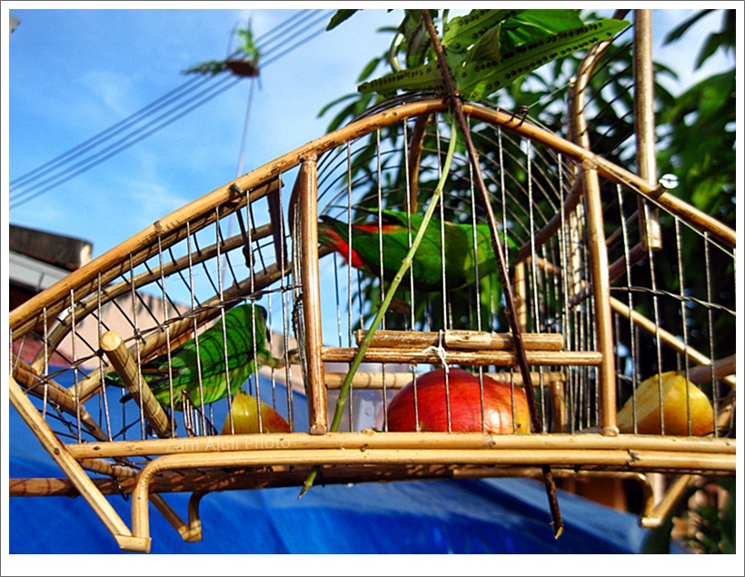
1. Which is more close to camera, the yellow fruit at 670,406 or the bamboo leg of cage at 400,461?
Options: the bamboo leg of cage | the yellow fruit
the bamboo leg of cage
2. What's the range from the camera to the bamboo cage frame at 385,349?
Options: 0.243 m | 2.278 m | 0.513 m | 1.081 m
0.513 m
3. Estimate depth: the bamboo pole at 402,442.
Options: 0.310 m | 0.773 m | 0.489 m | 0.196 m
0.489 m
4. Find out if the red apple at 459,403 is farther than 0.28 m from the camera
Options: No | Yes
Yes
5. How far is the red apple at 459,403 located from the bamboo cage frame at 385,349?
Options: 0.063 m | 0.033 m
0.063 m
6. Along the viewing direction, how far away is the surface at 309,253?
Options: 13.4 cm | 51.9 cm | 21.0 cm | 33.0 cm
51.9 cm
